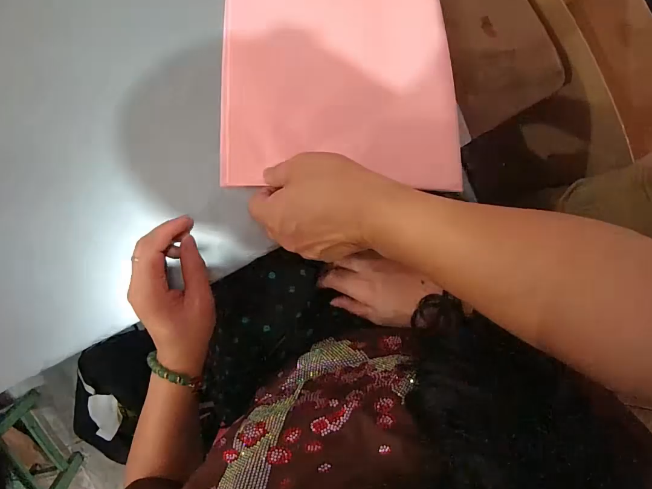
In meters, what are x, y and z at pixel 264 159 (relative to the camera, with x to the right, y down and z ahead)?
(-0.056, -0.079, 0.337)

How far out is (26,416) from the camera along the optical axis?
65.2 cm

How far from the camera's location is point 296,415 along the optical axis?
0.259 metres

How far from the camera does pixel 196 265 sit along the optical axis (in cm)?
29.8

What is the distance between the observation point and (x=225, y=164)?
1.107 ft

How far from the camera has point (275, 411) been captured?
0.272 meters

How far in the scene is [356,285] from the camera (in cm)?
36.4

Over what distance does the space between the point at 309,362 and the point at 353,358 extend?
4.4cm

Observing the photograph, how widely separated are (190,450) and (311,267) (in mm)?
234

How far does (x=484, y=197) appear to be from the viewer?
0.868 m

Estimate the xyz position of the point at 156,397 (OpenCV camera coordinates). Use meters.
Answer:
(-0.158, 0.149, 0.309)

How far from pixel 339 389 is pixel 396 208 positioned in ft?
0.474

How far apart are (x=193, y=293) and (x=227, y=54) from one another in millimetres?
233

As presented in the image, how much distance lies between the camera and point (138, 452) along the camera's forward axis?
0.313 m

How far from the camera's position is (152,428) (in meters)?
0.310

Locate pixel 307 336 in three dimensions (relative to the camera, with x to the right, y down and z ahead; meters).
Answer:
(-0.018, 0.099, 0.398)
